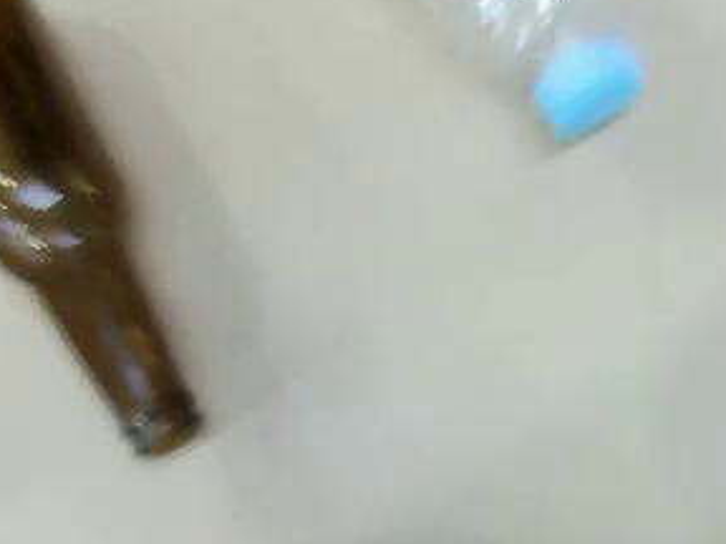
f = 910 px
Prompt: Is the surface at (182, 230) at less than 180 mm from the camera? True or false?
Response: false

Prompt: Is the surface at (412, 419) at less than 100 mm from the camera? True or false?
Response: false

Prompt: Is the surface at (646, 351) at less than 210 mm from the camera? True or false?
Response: false

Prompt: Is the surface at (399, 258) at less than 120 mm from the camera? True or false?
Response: false

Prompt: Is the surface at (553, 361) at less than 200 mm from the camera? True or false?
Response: false

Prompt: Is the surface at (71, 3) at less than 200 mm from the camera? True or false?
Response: false

